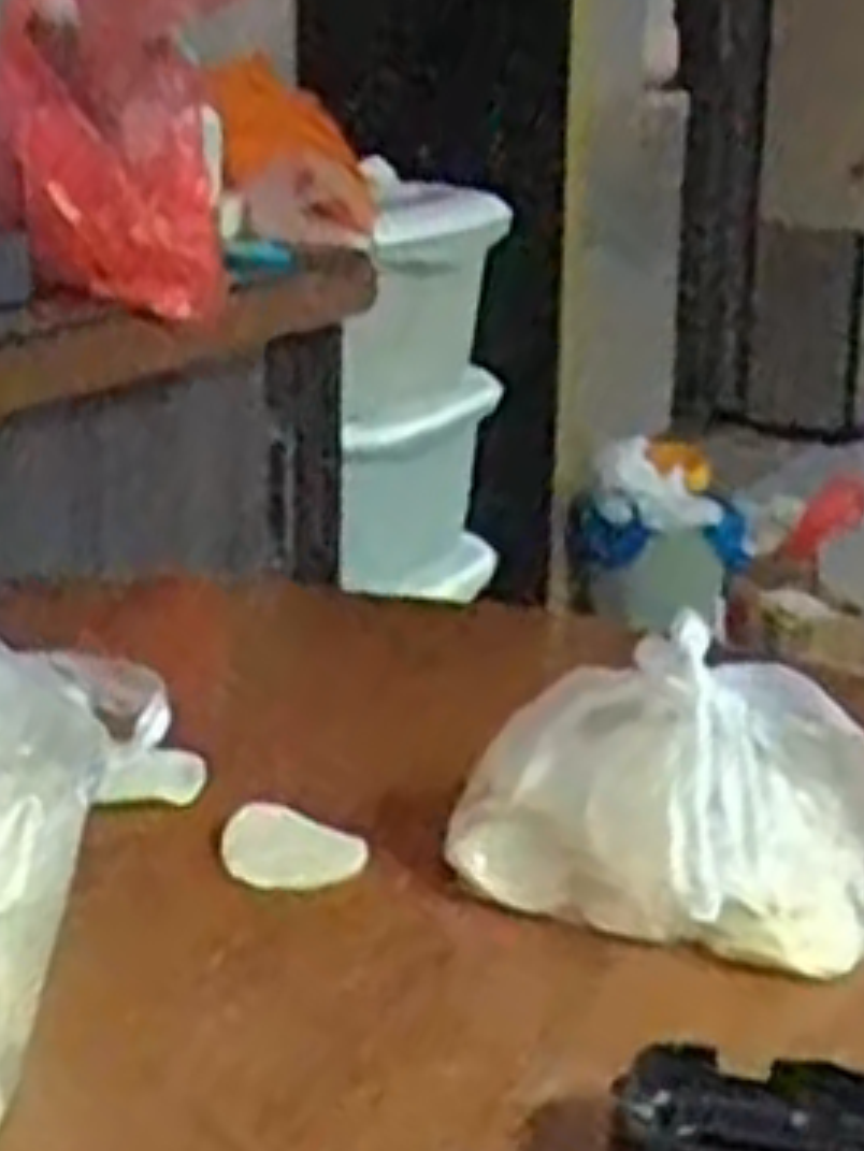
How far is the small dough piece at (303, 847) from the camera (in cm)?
72.0
